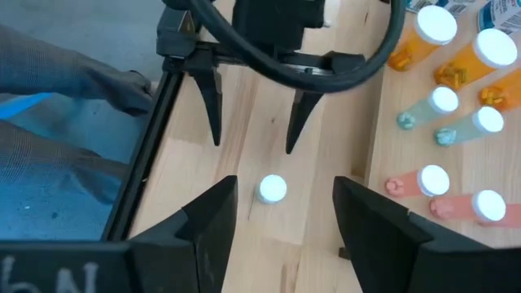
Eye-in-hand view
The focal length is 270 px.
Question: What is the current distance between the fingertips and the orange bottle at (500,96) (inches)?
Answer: About 14.1 inches.

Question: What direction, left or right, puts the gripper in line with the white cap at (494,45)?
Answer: Right.

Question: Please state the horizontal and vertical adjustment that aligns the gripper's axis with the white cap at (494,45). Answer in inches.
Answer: Right 9.5 inches, then up 2.3 inches.

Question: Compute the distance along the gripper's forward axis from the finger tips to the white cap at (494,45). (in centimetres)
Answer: About 20.3 centimetres.

